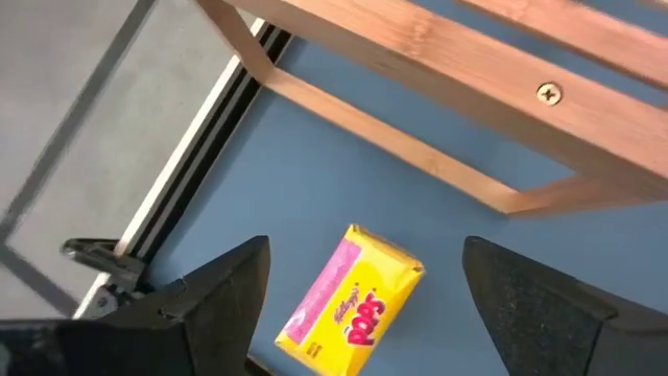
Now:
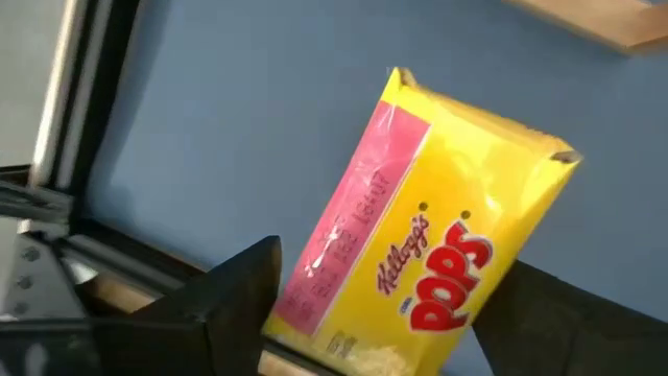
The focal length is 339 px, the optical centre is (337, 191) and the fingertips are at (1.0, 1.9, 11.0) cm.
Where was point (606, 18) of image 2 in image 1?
[492, 195]
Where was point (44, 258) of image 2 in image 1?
[110, 305]
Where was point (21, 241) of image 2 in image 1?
[98, 291]
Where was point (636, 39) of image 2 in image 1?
[510, 209]
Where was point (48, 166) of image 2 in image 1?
[133, 245]
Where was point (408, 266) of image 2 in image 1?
[348, 311]
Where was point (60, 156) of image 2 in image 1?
[142, 240]
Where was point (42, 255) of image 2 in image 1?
[109, 302]
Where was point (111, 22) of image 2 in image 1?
[192, 177]
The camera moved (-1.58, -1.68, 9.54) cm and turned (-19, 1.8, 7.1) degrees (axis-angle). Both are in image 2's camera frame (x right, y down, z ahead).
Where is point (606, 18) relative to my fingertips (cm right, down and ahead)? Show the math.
Same point in image 1: (492, 195)
Lens distortion: small
Without the rotation = (492, 195) rotated by (19, -1.8, -7.1) degrees = (481, 60)
Shift in x = 481 - 606 = -125 px
Pixels from centre = 481 - 337 = 144 px
Depth = (focal length * move right - pixels from centre * move ahead) / shift = (339 * (-1.58) - 144 * 9.54) / (-125) = (-535.62 - 1373.76) / (-125) = -1909.38 / (-125) = 15.3 cm
Right of the camera: about 12.3 cm
Down from the camera: about -7.9 cm
Offset = (right, down, depth) - fingertips = (12.3, -7.9, 15.3) - (1.0, 1.9, 11.0) = (11.3, -9.8, 4.3) cm
Between the fingers? no
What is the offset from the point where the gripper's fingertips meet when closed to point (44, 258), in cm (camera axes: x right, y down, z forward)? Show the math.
Same point in image 1: (110, 305)
Lens distortion: small
Without the rotation = (110, 305) rotated by (19, -1.8, -7.1) degrees = (118, 216)
Shift in x = 118 - 44 = 74 px
Pixels from centre = 118 - 337 = -219 px
Depth = (focal length * move right - pixels from centre * move ahead) / shift = (339 * (-1.58) - (-219) * 9.54) / 74 = (-535.62 - (-2089.26)) / 74 = 1553.64 / 74 = 21.0 cm
Right of the camera: about -18.4 cm
Down from the camera: about 4.2 cm
Offset = (right, down, depth) - fingertips = (-18.4, 4.2, 21.0) - (1.0, 1.9, 11.0) = (-19.4, 2.3, 10.0) cm
Between the fingers? no
